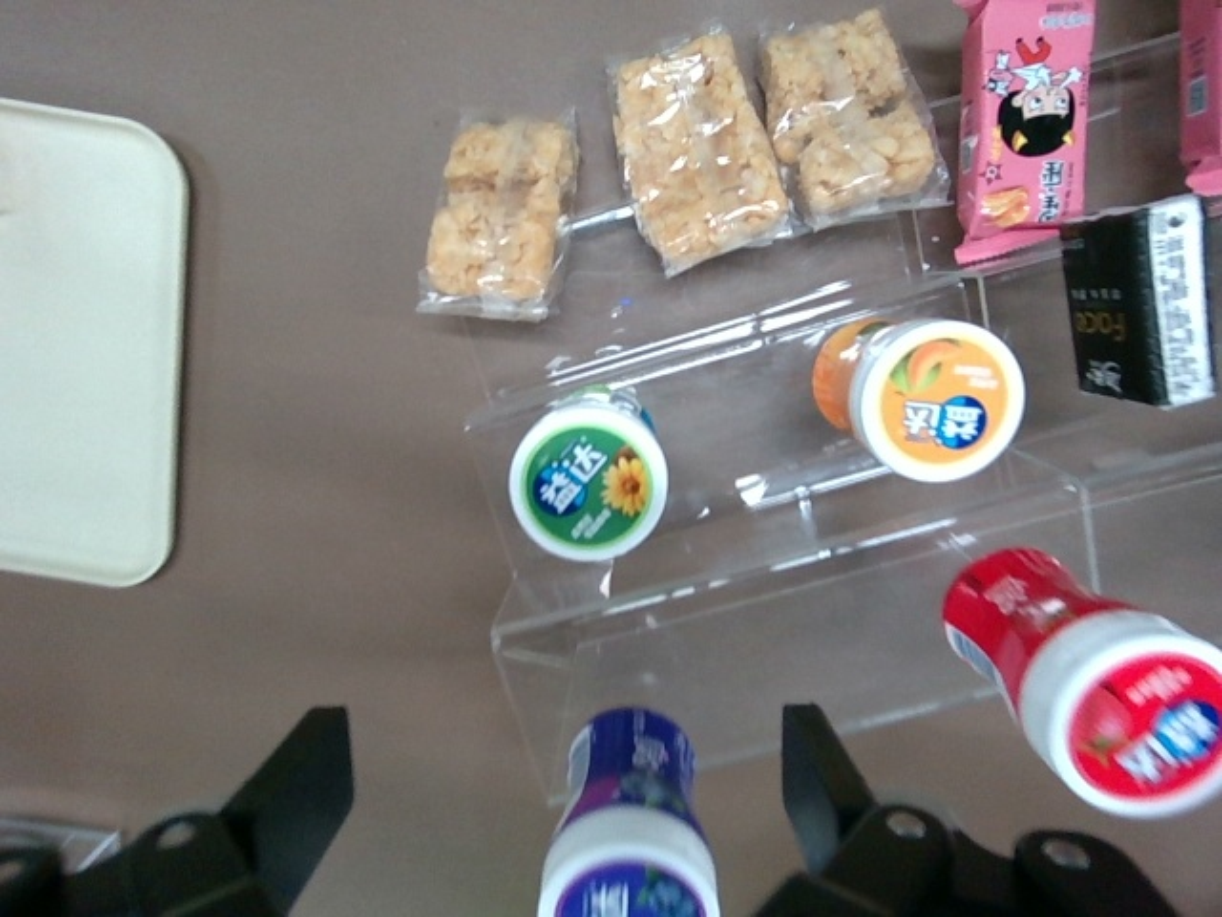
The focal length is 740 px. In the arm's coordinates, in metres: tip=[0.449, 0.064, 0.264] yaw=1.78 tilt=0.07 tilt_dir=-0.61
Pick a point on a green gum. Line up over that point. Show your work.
Green gum: at (589, 476)
Where the gripper would land: (608, 556)
Gap right in the image ≈ -0.006 m
Gap up in the image ≈ 0.029 m
Image right, in the arm's axes = (cos(yaw), sin(yaw)) = (cos(1.78), sin(1.78)) = (-0.208, 0.978)
Image up, in the arm's axes = (-sin(yaw), cos(yaw)) = (-0.978, -0.208)
Move = gap right × image right + gap up × image up = -0.006 × (-0.208, 0.978) + 0.029 × (-0.978, -0.208) = (-0.027, -0.012) m
New position = tip + move = (0.449, 0.064) + (-0.027, -0.012) = (0.422, 0.052) m
Distance to move = √((-0.027)² + (-0.012)²) = 0.030 m
Lined up before moving (within 0.02 m)? 0.030 ≥ 0.02, so no
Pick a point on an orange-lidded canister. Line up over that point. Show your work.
Orange-lidded canister: at (936, 398)
Where the gripper would land: (608, 556)
Gap right in the image ≈ 0.112 m
Gap up in the image ≈ 0.055 m
Image right, in the arm's axes = (cos(yaw), sin(yaw)) = (cos(1.78), sin(1.78)) = (-0.208, 0.978)
Image up, in the arm's axes = (-sin(yaw), cos(yaw)) = (-0.978, -0.208)
Move = gap right × image right + gap up × image up = 0.112 × (-0.208, 0.978) + 0.055 × (-0.978, -0.208) = (-0.077, 0.098) m
New position = tip + move = (0.449, 0.064) + (-0.077, 0.098) = (0.372, 0.162) m
Distance to move = √((-0.077)² + 0.098²) = 0.125 m
Lined up before moving (within 0.02 m)? 0.125 ≥ 0.02, so no
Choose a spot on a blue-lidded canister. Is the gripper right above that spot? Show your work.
Blue-lidded canister: at (629, 839)
Where the gripper would land: (608, 556)
Gap right in the image ≈ 0.008 m
Gap up in the image ≈ -0.072 m
Image right, in the arm's axes = (cos(yaw), sin(yaw)) = (cos(1.78), sin(1.78)) = (-0.208, 0.978)
Image up, in the arm's axes = (-sin(yaw), cos(yaw)) = (-0.978, -0.208)
Move = gap right × image right + gap up × image up = 0.008 × (-0.208, 0.978) + (-0.072) × (-0.978, -0.208) = (0.069, 0.023) m
New position = tip + move = (0.449, 0.064) + (0.069, 0.023) = (0.518, 0.087) m
Distance to move = √(0.069² + 0.023²) = 0.073 m
Lined up (within 0.02 m)? 0.073 ≥ 0.02, so no
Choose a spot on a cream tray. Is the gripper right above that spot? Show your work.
Cream tray: at (86, 346)
Where the gripper would land: (608, 556)
Gap right in the image ≈ -0.312 m
Gap up in the image ≈ 0.075 m
Image right, in the arm's axes = (cos(yaw), sin(yaw)) = (cos(1.78), sin(1.78)) = (-0.208, 0.978)
Image up, in the arm's axes = (-sin(yaw), cos(yaw)) = (-0.978, -0.208)
Move = gap right × image right + gap up × image up = -0.312 × (-0.208, 0.978) + 0.075 × (-0.978, -0.208) = (-0.008, -0.321) m
New position = tip + move = (0.449, 0.064) + (-0.008, -0.321) = (0.441, -0.257) m
Distance to move = √((-0.008)² + (-0.321)²) = 0.321 m
Lined up (within 0.02 m)? 0.321 ≥ 0.02, so no
